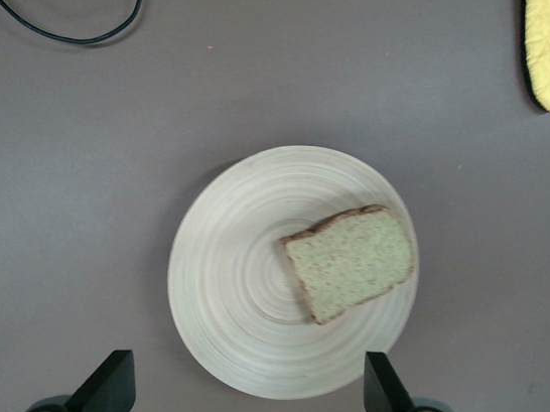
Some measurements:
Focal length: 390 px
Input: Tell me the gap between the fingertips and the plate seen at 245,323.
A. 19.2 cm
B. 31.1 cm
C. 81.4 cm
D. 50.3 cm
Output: B
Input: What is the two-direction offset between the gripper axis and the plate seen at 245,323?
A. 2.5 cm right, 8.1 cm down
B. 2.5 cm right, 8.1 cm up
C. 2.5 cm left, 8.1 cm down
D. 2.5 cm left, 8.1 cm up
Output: C
